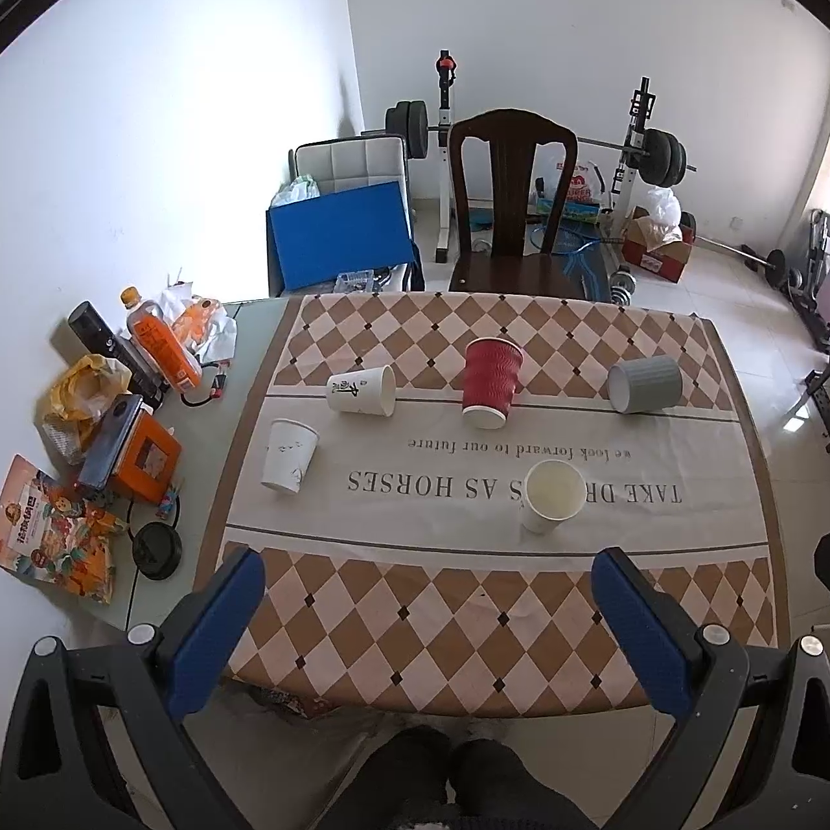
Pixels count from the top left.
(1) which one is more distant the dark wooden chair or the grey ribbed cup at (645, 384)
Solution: The dark wooden chair is the farther one.
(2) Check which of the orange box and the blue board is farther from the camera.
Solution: the blue board
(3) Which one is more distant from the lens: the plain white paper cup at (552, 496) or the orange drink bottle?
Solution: The orange drink bottle is the more distant one.
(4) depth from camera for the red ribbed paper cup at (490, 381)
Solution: Depth: 53.5cm.
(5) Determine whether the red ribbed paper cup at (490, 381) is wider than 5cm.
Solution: yep
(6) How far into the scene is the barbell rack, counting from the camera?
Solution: About 141.4cm.
